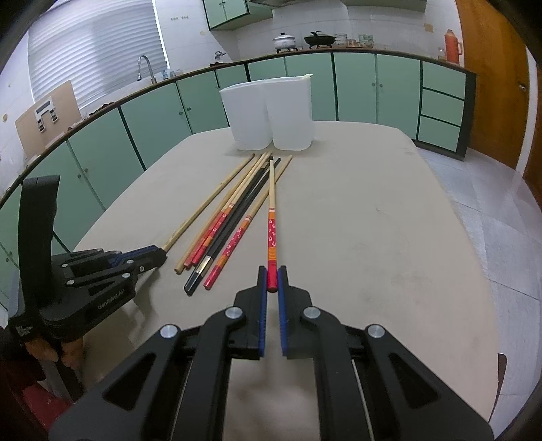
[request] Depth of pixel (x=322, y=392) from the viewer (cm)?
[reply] around 4.0 centimeters
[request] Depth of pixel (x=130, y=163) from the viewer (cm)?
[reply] around 120.5 centimeters
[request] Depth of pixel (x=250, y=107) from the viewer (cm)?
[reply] around 30.0 centimeters
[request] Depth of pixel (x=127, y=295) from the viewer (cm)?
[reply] around 11.8 centimeters
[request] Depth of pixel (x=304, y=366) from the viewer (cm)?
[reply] around 11.0 centimeters
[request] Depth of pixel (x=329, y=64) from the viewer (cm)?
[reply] around 130.6 centimeters
